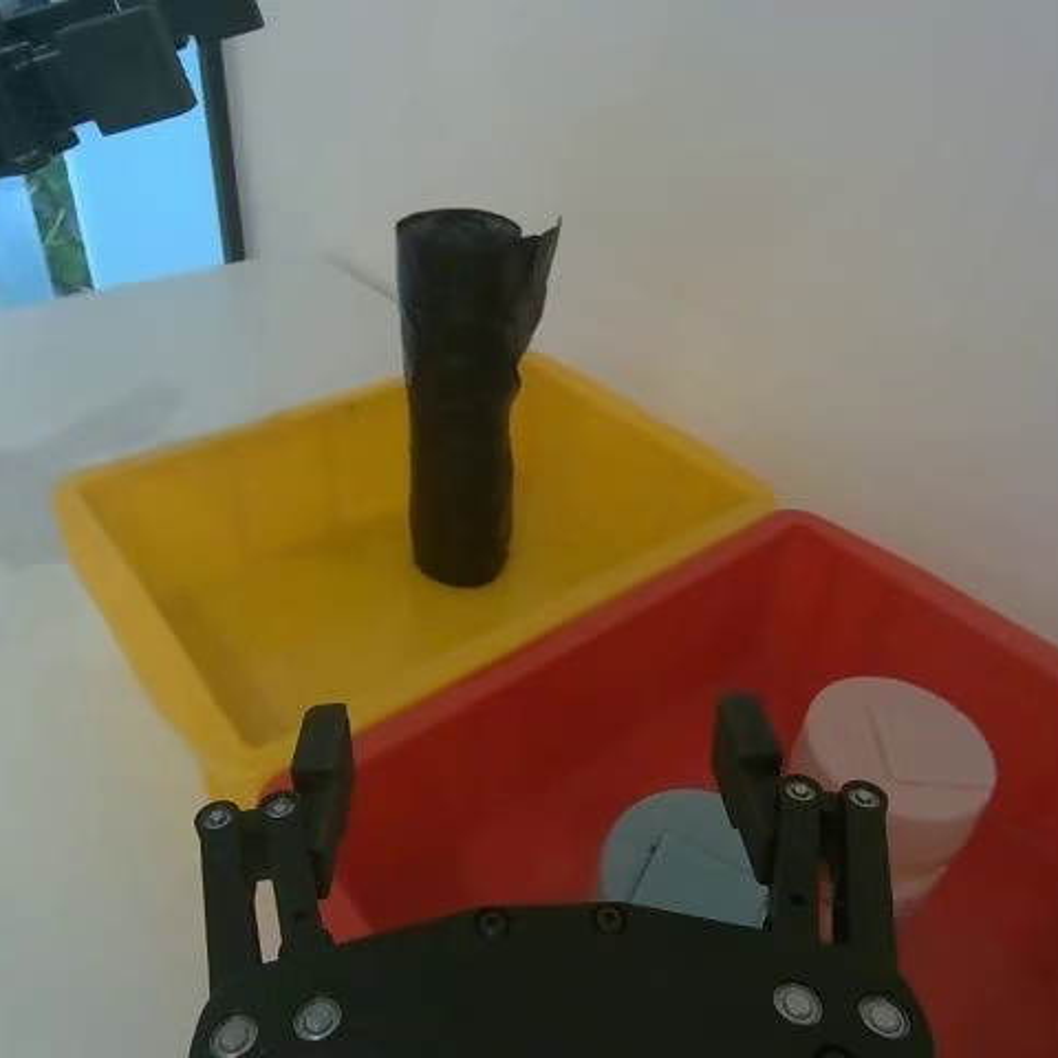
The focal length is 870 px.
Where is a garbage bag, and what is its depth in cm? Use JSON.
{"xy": [474, 276], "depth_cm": 31.4}
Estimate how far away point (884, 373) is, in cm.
38.0
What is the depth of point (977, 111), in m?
0.316
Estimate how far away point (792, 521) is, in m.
0.346
